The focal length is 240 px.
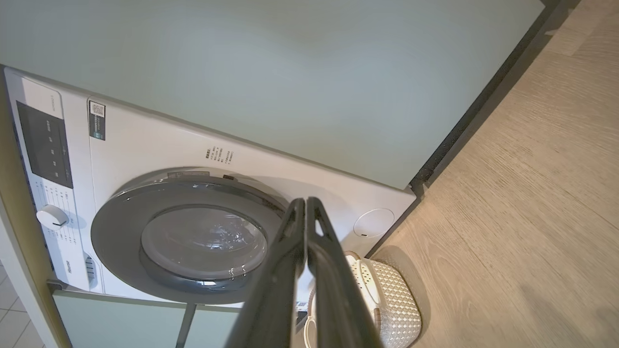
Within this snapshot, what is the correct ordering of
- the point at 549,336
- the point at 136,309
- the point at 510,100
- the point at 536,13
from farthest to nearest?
the point at 136,309 → the point at 510,100 → the point at 536,13 → the point at 549,336

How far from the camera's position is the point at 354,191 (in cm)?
54.3

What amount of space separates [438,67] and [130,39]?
476mm

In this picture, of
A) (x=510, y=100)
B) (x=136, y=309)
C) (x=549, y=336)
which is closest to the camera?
(x=549, y=336)

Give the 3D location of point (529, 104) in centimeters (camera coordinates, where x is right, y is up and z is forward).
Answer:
(42.0, 13.2, 44.7)

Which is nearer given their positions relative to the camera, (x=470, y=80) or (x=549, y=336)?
(x=549, y=336)

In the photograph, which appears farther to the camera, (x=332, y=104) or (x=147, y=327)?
(x=147, y=327)

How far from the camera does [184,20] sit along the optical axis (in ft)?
1.034

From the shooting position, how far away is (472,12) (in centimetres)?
36.9

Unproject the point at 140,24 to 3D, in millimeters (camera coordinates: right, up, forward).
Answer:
(-227, 200, 308)

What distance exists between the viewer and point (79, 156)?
400mm

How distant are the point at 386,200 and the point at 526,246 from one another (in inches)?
10.49

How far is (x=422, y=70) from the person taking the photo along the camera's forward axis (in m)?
0.411

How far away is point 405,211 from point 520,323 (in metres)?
0.325

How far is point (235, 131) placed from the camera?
0.417 m

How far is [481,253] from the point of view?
0.452 meters

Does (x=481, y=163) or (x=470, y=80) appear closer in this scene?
(x=470, y=80)

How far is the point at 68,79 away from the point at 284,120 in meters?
0.320

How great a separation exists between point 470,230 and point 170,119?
1.967ft

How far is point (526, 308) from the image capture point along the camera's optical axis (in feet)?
1.194

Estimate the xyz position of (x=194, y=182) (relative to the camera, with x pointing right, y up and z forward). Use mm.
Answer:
(-204, -15, 420)

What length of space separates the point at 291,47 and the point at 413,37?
19.5 cm

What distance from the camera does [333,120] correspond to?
1.429 ft
